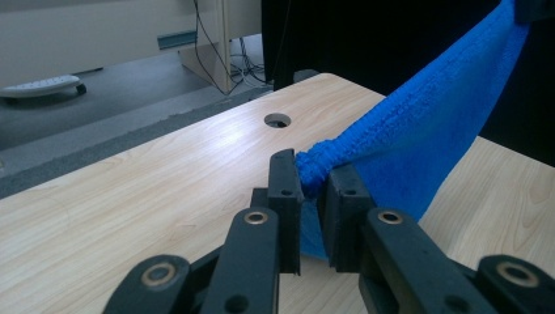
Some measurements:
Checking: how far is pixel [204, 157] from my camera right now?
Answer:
Roughly 42.8 cm from the viewpoint.
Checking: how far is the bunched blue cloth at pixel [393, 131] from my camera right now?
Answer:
It's 12.7 cm away.
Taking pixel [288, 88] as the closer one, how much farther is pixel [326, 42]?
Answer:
Roughly 90.8 cm farther from the camera.
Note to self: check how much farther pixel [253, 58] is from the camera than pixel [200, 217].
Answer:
Pixel [253, 58] is 183.9 cm farther back.
